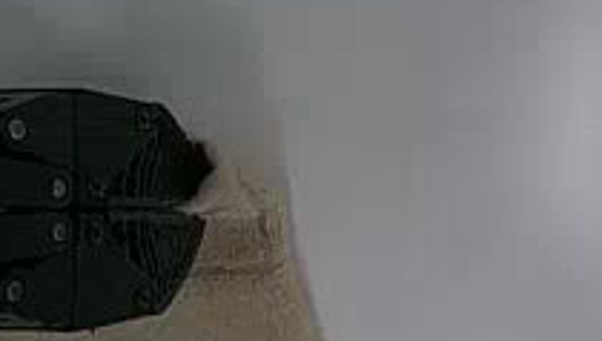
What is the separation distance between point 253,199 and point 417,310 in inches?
4.33

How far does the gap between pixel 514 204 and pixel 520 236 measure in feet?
0.07

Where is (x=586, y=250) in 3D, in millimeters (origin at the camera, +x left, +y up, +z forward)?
(-145, -41, 296)

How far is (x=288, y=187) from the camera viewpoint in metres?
0.24

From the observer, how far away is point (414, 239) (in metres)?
0.26

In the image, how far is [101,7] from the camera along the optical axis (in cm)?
18.8

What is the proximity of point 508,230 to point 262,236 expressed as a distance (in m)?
0.12

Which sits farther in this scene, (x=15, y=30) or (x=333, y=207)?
(x=333, y=207)

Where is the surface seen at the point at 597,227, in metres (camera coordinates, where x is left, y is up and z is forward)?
(-0.147, -0.028, 0.288)

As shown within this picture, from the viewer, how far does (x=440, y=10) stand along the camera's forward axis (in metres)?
0.21

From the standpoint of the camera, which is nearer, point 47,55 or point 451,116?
point 47,55

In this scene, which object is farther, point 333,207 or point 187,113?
point 333,207

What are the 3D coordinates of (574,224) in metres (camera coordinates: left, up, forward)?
(-0.132, -0.026, 0.283)

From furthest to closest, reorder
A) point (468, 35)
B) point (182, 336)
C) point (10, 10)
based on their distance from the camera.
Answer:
point (182, 336)
point (468, 35)
point (10, 10)

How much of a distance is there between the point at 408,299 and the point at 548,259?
0.246 feet

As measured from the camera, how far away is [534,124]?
0.798 ft

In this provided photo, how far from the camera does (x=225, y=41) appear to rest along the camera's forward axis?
200 millimetres

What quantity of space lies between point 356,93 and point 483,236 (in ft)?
0.33

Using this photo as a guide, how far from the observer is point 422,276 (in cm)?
27.9

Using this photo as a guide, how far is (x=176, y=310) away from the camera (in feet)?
0.82

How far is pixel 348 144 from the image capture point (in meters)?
0.23

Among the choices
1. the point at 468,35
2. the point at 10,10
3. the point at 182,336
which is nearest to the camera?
the point at 10,10

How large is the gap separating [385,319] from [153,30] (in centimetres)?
16.9
